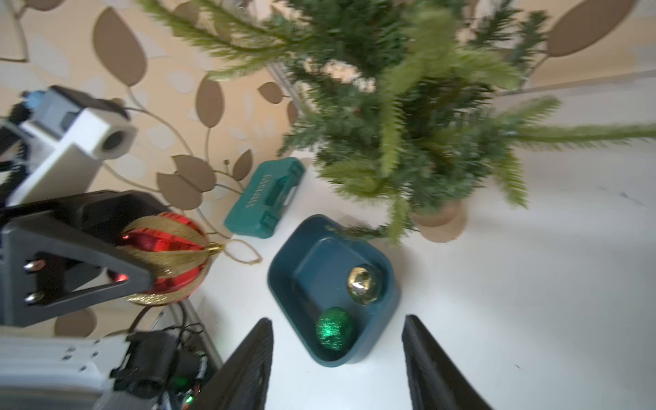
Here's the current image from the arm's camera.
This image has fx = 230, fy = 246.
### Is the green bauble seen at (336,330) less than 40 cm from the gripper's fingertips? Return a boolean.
True

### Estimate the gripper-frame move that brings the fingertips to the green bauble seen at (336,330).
Right: 0.5 cm / down: 22.1 cm / forward: 16.0 cm

